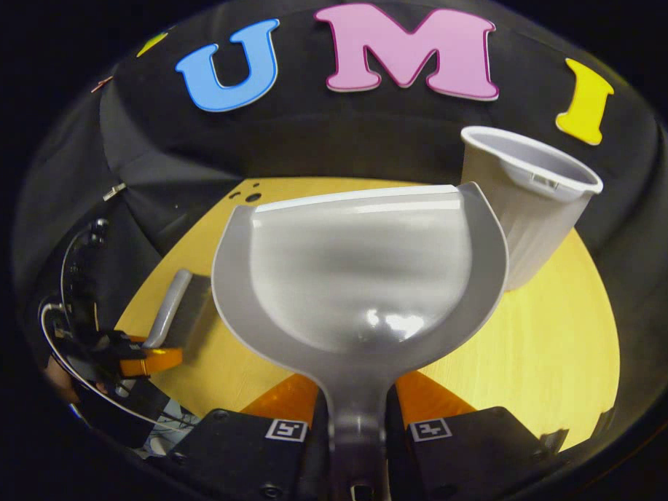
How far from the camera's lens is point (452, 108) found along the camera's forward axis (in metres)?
0.37

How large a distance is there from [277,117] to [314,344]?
2.012ft

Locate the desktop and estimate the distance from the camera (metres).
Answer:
[541, 342], 0.235 metres

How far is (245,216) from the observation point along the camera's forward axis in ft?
0.65

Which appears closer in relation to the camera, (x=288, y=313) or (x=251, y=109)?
(x=288, y=313)

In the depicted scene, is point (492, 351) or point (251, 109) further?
point (251, 109)

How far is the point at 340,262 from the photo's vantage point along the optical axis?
0.17m

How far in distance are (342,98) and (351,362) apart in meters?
0.56

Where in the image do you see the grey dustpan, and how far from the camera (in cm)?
(360,277), 16.6 cm

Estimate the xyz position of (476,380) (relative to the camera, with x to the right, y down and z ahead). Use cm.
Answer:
(19.4, 20.5, 23.1)

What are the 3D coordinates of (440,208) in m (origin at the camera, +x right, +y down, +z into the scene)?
(0.084, -0.039, 0.169)

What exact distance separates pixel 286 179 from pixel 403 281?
69.7 cm

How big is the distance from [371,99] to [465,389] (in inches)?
24.95

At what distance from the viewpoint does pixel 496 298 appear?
0.10 metres

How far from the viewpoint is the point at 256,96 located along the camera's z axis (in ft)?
1.47

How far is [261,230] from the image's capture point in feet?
0.65

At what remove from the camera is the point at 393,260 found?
0.17 metres

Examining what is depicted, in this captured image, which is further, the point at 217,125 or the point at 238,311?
the point at 217,125

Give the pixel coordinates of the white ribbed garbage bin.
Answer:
(528, 203)

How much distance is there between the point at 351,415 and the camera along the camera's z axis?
0.265 ft

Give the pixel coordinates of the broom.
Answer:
(168,309)
